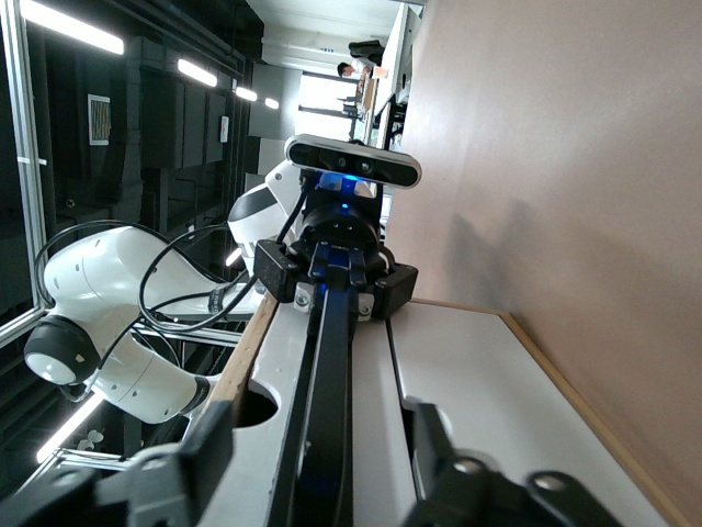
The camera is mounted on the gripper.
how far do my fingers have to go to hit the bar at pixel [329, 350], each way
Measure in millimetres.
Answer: You'd move 0 mm right, 19 mm up and 28 mm forward.
